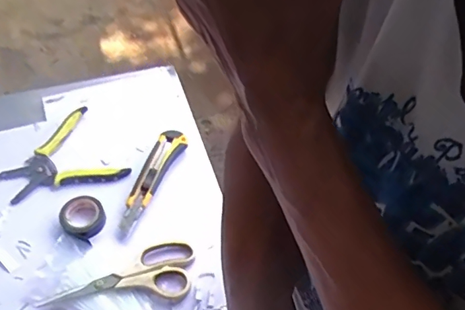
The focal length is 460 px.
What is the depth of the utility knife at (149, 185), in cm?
64.7
